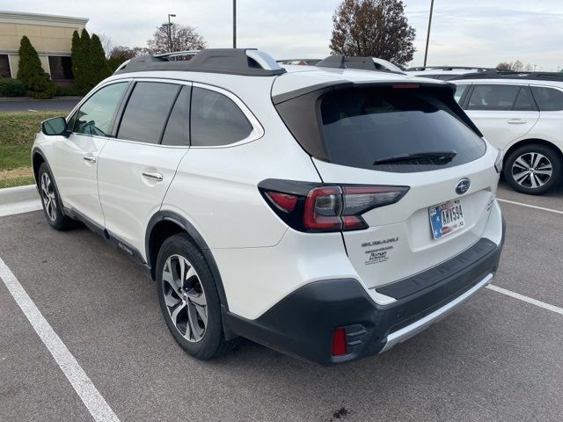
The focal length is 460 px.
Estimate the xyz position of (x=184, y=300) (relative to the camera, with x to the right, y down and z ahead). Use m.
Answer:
(-0.61, 0.56, 2.85)

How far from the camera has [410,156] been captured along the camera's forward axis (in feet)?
7.75

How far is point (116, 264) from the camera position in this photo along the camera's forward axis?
4324mm

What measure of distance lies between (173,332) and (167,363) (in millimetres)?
214

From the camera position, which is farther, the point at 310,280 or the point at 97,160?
the point at 97,160

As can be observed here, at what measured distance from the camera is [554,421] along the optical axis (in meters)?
2.41

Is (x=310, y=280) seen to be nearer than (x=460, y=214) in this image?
Yes

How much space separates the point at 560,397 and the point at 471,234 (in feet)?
3.38

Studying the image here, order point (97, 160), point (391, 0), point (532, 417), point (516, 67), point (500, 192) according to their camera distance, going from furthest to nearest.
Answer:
point (516, 67) → point (391, 0) → point (500, 192) → point (97, 160) → point (532, 417)

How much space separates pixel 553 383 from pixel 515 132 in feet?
18.6

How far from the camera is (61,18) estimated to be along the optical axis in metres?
35.3

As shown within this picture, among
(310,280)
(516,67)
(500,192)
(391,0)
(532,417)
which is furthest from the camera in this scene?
(516,67)

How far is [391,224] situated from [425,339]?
1.37m

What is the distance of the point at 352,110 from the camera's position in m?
2.37

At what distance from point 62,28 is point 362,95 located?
39.8 metres

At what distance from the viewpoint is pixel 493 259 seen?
9.27ft

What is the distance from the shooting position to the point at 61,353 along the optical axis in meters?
2.94

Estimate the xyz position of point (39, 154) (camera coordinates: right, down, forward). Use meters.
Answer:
(-2.68, -0.63, 5.03)

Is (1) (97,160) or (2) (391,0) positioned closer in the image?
(1) (97,160)

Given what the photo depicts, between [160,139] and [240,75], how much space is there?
76 centimetres

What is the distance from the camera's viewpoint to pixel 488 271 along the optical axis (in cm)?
282

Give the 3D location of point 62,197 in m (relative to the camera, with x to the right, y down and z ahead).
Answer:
(-2.20, -0.14, 4.58)

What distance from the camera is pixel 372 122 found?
2402mm
